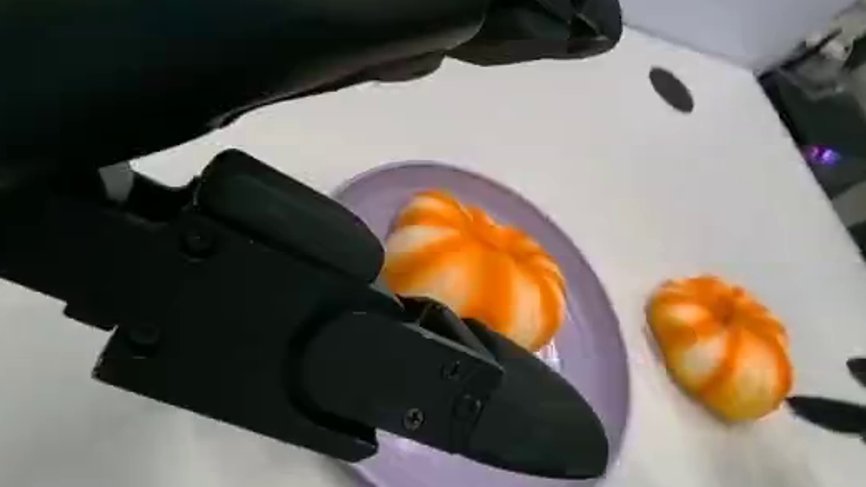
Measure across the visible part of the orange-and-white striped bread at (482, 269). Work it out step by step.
Real size ≈ 9.6 cm
Endpoints: (391, 231), (564, 304)
Size in the image = √((564 - 391)² + (304 - 231)²) = 188 px
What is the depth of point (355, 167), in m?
0.38
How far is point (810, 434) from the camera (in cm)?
45.8
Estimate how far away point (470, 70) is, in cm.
48.7
